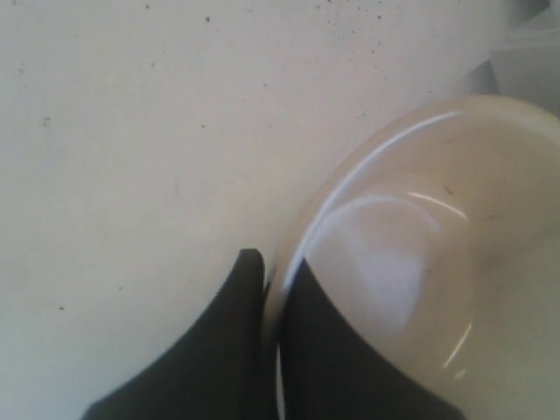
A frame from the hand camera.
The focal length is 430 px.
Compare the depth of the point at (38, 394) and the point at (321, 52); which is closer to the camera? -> point at (38, 394)
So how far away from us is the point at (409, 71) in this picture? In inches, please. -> 7
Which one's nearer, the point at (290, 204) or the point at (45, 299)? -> point at (45, 299)
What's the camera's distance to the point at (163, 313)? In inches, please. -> 6
